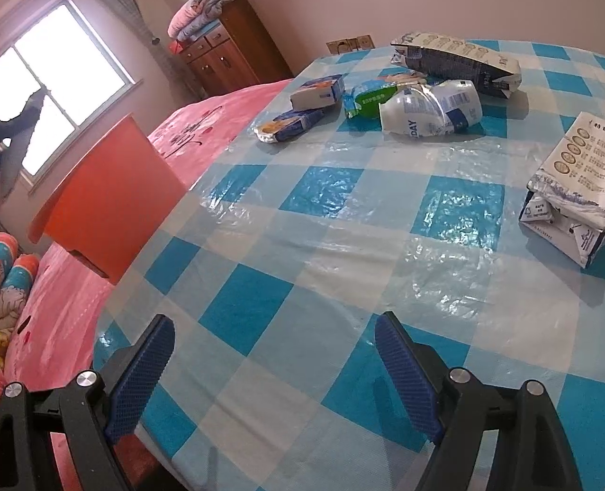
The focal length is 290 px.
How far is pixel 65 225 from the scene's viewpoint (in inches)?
9.57

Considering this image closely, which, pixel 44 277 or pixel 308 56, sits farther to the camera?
pixel 308 56

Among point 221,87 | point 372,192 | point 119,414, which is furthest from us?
point 221,87

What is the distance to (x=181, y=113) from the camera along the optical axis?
1465 millimetres

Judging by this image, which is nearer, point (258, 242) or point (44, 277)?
point (258, 242)

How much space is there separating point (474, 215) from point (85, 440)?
0.205 meters

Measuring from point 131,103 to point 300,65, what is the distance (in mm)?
1629

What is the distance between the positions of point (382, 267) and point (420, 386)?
0.097 meters

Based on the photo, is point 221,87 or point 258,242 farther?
point 221,87

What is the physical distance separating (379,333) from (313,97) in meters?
0.274

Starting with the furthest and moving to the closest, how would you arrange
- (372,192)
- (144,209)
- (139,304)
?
1. (144,209)
2. (139,304)
3. (372,192)

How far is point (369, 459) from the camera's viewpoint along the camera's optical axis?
0.341 ft

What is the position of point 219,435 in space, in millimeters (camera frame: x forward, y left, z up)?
(138, 45, -110)

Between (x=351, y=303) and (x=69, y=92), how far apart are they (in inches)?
122.47

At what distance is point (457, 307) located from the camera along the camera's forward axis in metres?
0.132

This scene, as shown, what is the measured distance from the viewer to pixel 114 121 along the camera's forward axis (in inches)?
84.19

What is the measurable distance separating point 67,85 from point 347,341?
3143 mm

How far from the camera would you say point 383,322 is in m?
0.109

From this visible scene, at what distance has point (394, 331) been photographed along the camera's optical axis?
0.328ft

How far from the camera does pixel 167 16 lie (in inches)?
78.40

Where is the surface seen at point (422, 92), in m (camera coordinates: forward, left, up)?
(0.214, -0.107, 0.131)

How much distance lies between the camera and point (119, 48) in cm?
188.2

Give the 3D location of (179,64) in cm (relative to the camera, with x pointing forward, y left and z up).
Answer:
(219.5, 112.5, 172.2)
